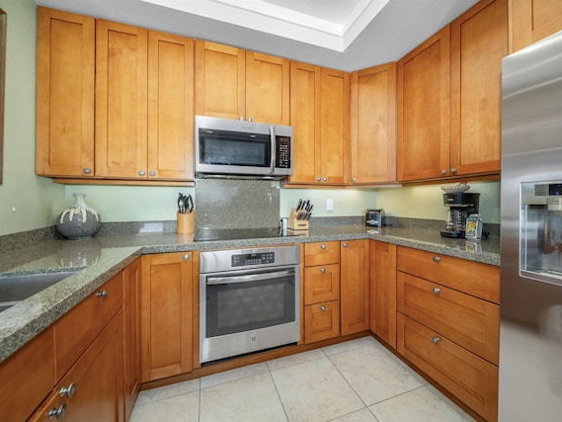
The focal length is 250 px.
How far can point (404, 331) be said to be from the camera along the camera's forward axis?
5.71 feet

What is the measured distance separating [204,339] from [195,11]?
212 centimetres

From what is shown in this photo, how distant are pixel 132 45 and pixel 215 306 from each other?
1.86 m

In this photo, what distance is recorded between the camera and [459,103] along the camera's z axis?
1.58 meters

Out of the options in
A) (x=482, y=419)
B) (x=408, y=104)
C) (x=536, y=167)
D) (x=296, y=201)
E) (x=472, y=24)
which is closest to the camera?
(x=536, y=167)

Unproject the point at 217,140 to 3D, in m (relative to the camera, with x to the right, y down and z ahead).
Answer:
(-0.46, -0.51, 1.84)

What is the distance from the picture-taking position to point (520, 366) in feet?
3.36

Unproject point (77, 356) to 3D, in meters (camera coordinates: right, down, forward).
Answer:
(-0.64, 0.46, 0.81)

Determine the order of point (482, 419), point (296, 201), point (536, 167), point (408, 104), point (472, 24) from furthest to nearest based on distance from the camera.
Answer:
point (296, 201), point (408, 104), point (472, 24), point (482, 419), point (536, 167)

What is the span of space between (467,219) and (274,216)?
152 cm

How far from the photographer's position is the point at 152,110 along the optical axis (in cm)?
179

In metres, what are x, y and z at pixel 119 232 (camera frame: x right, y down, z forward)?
(-1.24, 0.17, 1.97)

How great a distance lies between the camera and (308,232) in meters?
2.10

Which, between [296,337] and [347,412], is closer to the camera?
[347,412]

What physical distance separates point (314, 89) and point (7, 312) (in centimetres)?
225

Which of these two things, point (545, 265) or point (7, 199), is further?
point (7, 199)

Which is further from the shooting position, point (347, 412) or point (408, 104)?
point (408, 104)

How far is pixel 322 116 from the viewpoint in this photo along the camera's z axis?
2.20 metres

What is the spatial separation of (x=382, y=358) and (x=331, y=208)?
4.53 ft

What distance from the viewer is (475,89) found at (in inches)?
58.8

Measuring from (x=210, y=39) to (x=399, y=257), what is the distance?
2.13 metres

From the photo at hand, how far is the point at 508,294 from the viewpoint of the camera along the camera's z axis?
1.07 meters

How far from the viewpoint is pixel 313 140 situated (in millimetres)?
2181
